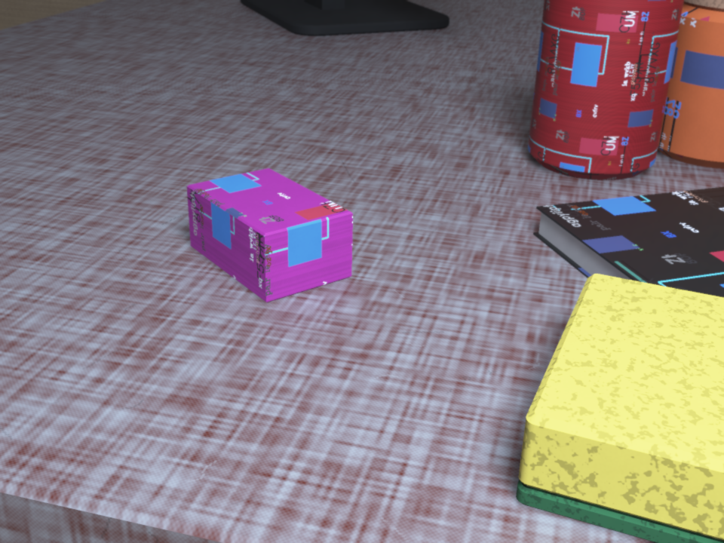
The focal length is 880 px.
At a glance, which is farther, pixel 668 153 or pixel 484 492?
pixel 668 153

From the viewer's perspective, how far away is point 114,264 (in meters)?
0.378

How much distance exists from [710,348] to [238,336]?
0.162 m

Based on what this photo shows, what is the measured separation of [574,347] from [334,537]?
0.301 feet

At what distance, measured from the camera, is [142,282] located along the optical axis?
0.363 metres

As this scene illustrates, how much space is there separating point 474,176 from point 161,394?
0.255 meters

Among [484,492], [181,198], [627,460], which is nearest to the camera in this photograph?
[627,460]

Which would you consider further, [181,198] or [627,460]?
[181,198]

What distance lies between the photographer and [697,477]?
22.0cm

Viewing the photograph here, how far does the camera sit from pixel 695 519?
0.737ft

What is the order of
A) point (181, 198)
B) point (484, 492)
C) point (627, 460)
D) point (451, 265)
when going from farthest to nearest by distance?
point (181, 198) > point (451, 265) > point (484, 492) > point (627, 460)

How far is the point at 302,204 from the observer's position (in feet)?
1.194

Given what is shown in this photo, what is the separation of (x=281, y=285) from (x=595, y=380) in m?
0.143

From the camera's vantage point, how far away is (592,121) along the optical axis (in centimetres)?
47.0

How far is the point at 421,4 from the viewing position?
3.344ft

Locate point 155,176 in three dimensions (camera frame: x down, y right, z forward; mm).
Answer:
(-52, -112, 478)

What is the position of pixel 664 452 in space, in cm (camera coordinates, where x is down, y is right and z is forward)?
(4.5, 7.6, 22.2)

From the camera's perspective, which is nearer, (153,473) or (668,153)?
(153,473)

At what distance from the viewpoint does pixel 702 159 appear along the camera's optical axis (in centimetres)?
50.7

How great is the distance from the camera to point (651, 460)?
22.3 centimetres

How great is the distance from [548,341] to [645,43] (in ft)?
0.669

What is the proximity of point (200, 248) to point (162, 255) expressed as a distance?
0.017 metres

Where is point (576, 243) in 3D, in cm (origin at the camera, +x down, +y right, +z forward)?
(-1.2, 9.4, 38.6)
